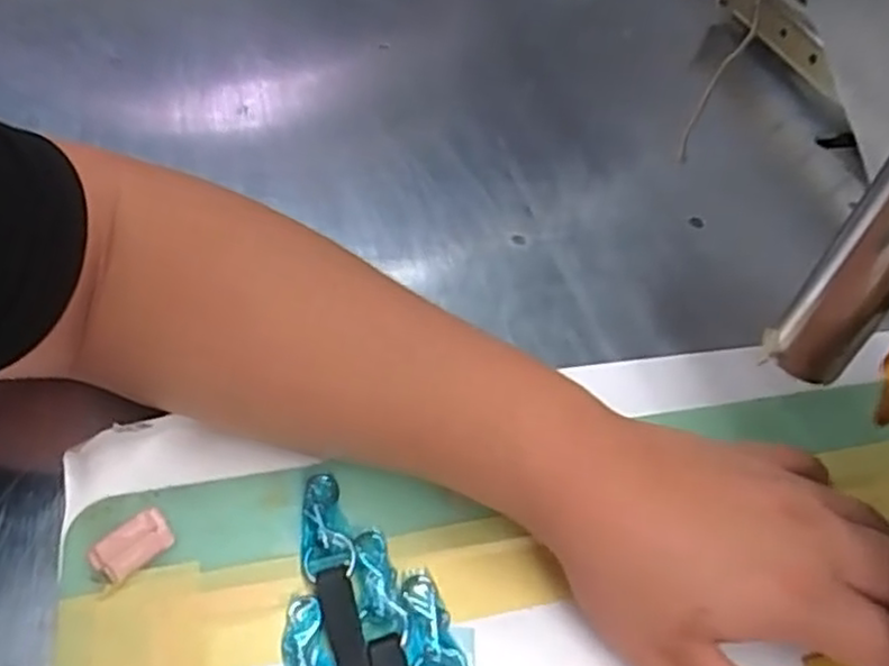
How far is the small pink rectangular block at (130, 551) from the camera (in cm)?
31.5
